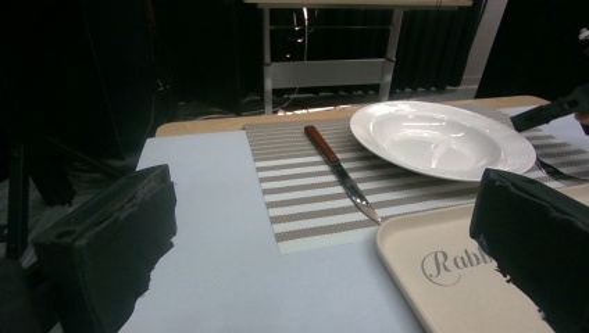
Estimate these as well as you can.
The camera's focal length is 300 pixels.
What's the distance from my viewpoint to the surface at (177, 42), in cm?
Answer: Approx. 177.1cm
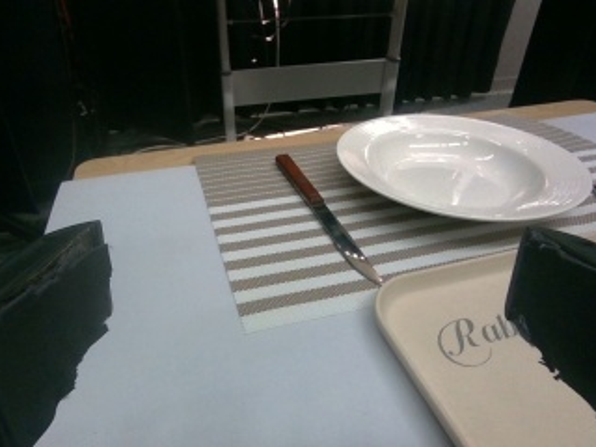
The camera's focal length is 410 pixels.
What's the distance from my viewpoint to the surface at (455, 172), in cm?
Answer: Approx. 41.2cm
